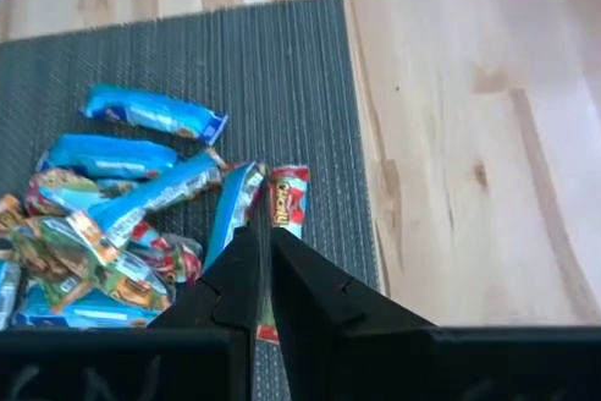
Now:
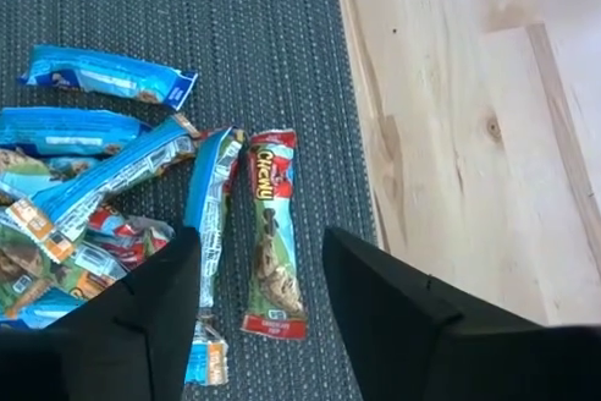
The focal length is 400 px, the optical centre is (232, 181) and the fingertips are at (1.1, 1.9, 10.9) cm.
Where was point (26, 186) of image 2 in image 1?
[78, 201]
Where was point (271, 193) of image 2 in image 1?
[287, 219]
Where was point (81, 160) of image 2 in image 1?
[125, 182]
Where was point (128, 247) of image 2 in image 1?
[161, 259]
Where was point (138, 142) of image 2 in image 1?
[175, 170]
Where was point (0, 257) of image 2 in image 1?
[51, 260]
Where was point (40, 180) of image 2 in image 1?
[91, 196]
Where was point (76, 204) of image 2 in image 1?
[123, 217]
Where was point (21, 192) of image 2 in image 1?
[73, 206]
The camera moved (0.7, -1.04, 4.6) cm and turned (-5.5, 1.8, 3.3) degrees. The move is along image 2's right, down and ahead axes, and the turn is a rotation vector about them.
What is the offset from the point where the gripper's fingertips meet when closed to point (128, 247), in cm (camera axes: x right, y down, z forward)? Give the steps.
Match in image 1: (161, 259)
Lens distortion: small
With the camera's turn undone = (161, 259) rotated by (5.5, -1.8, -3.3) degrees = (153, 224)
Parallax in x = 153 - 128 = 25 px
Pixels from centre = 153 - 232 = -79 px
Depth = (focal length * move right - pixels from centre * move ahead) / parallax = (400 * 0.7 - (-79) * 4.6) / 25 = (280 - (-363.4)) / 25 = 643.4 / 25 = 25.7 cm
Right of the camera = (x - centre x) * depth / focal length = (128 - 232) * 25.7 / 400 = -6.7 cm
Down from the camera = (y - centre y) * depth / focal length = (247 - 181) * 25.7 / 400 = 4.2 cm
Offset = (right, down, depth) - fingertips = (-6.7, 4.2, 25.7) - (1.1, 1.9, 10.9) = (-7.8, 2.3, 14.8) cm
Would the fingertips close on that exact spot? no
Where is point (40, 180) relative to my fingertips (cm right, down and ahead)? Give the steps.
Match in image 1: (91, 196)
Lens distortion: small
With the camera's turn undone = (91, 196) rotated by (5.5, -1.8, -3.3) degrees = (77, 166)
Parallax in x = 77 - 40 = 37 px
Pixels from centre = 77 - 232 = -155 px
Depth = (focal length * move right - pixels from centre * move ahead) / parallax = (400 * 0.7 - (-155) * 4.6) / 37 = (280 - (-713)) / 37 = 993 / 37 = 26.8 cm
Right of the camera = (x - centre x) * depth / focal length = (40 - 232) * 26.8 / 400 = -12.9 cm
Down from the camera = (y - centre y) * depth / focal length = (180 - 181) * 26.8 / 400 = -0.1 cm
Offset = (right, down, depth) - fingertips = (-12.9, -0.1, 26.8) - (1.1, 1.9, 10.9) = (-14.0, -2.0, 15.9) cm
Would the fingertips close on that exact spot? no
